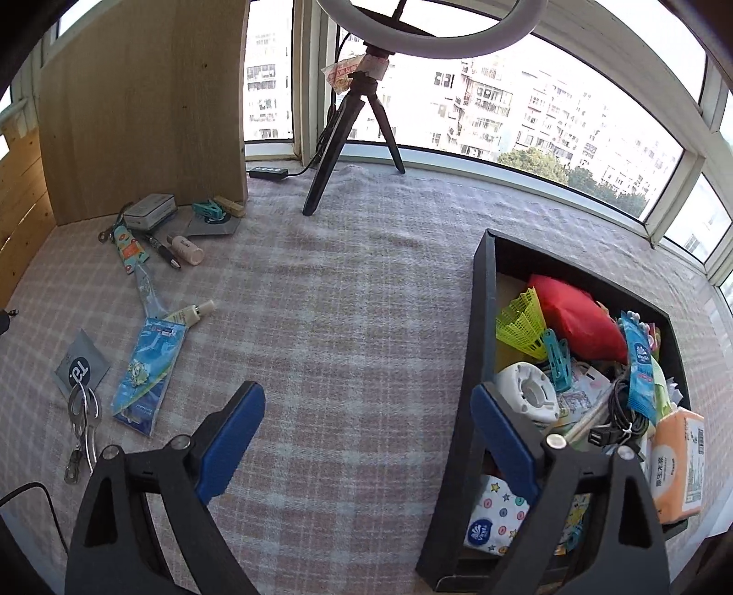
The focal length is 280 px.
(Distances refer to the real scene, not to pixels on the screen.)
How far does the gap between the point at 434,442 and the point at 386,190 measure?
334 millimetres

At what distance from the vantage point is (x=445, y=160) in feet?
1.440

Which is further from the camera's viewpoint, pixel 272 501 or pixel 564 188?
pixel 564 188

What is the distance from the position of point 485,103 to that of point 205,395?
56.0 cm

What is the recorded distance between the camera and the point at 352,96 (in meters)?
0.267

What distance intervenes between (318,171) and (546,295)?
0.285 meters

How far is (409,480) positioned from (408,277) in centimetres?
19.3

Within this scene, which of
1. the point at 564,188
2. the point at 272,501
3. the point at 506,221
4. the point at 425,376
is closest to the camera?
the point at 272,501

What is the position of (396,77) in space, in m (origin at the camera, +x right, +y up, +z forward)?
(0.047, 0.362, 0.341)

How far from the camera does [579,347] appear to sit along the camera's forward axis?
199 mm

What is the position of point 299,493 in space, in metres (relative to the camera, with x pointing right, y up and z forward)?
(-0.047, -0.132, 0.161)

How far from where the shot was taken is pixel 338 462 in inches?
7.00

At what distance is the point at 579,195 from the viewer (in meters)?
0.462

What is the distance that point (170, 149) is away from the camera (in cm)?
27.9

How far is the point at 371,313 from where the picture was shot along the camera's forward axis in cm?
25.7

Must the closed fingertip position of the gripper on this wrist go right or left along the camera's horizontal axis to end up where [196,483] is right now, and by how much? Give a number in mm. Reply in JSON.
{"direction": "left", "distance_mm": 47}

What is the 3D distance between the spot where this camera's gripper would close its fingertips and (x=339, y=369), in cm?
9.7

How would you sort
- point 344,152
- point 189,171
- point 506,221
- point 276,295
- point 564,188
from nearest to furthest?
1. point 276,295
2. point 189,171
3. point 506,221
4. point 344,152
5. point 564,188

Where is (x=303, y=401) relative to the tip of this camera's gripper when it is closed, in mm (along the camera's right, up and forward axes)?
(-50, -38, 74)

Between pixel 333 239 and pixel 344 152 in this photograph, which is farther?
pixel 344 152

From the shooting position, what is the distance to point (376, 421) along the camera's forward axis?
0.654 ft

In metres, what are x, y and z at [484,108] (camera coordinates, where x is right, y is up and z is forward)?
(0.201, 0.336, 0.367)

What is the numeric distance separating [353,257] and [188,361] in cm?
19.5

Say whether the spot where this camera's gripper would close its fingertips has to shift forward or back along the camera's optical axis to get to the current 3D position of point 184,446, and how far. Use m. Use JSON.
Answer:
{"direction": "back", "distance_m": 0.066}

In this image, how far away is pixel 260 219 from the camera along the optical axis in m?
0.326

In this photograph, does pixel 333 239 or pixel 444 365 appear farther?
pixel 333 239

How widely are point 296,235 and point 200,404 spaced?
20.6 centimetres
